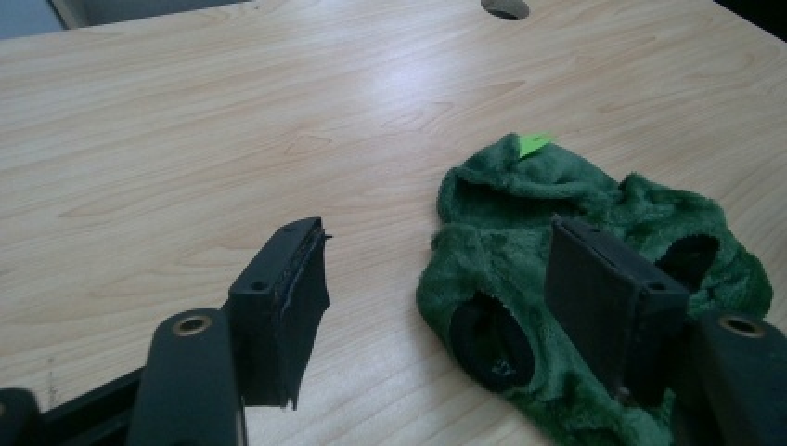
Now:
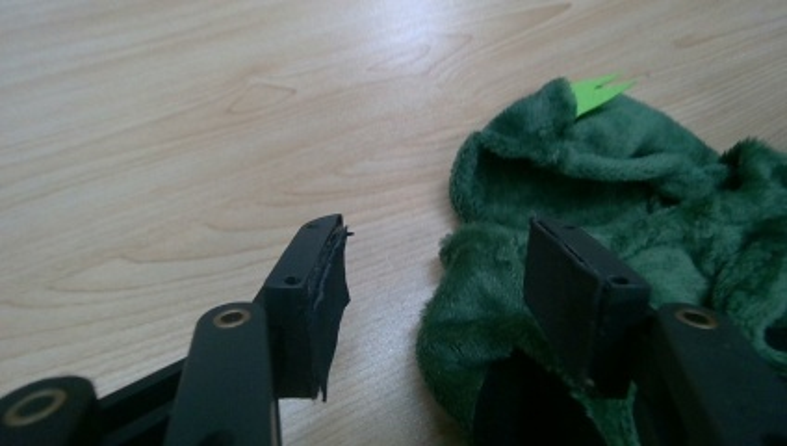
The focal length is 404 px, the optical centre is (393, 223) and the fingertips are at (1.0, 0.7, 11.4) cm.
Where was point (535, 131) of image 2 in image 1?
[493, 166]
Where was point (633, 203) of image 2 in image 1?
[560, 214]
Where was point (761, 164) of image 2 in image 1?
[638, 188]
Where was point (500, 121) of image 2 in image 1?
[470, 161]
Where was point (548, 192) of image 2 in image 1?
[505, 207]
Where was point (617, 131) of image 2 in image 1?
[545, 167]
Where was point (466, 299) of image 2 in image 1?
[447, 268]
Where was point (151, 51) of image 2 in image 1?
[229, 112]
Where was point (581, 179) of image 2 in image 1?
[523, 197]
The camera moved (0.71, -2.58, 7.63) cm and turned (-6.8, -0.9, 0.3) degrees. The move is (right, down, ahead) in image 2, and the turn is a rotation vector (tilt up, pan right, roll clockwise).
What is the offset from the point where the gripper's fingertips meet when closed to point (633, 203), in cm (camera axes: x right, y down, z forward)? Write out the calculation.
In image 1: (560, 214)
Lens distortion: small
Corrected for the turn = (560, 214) rotated by (6.8, 0.9, -0.3) degrees = (569, 165)
Parallax in x = 569 - 633 = -64 px
Pixels from centre = 569 - 393 = 176 px
Depth = (focal length · move right - pixels from centre · move ahead) / parallax = (404 · 0.71 - 176 · 7.63) / (-64) = (286.84 - 1342.88) / (-64) = -1056.04 / (-64) = 16.5 cm
Right of the camera = (x - centre x) · depth / focal length = (633 - 393) · 16.5 / 404 = 9.8 cm
Down from the camera = (y - centre y) · depth / focal length = (203 - 223) · 16.5 / 404 = -0.8 cm
From the fingertips = (right, down, depth) - fingertips = (9.8, -0.8, 16.5) - (1.0, 0.7, 11.4) = (8.8, -1.5, 5.1) cm
If I closed now, would that point be between the fingertips? no
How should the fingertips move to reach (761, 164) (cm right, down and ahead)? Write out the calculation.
In image 1: (638, 188)
Lens distortion: small
Corrected for the turn = (638, 188) rotated by (6.8, 0.9, -0.3) degrees = (651, 137)
Parallax in x = 651 - 761 = -110 px
Pixels from centre = 651 - 393 = 258 px
Depth = (focal length · move right - pixels from centre · move ahead) / parallax = (404 · 0.71 - 258 · 7.63) / (-110) = (286.84 - 1968.54) / (-110) = -1681.7 / (-110) = 15.3 cm
Right of the camera ≈ 14.1 cm
Down from the camera ≈ -2.3 cm
From the fingertips = (right, down, depth) - fingertips = (14.1, -2.3, 15.3) - (1.0, 0.7, 11.4) = (13.1, -3.0, 3.9) cm
If I closed now, would that point be between the fingertips? no
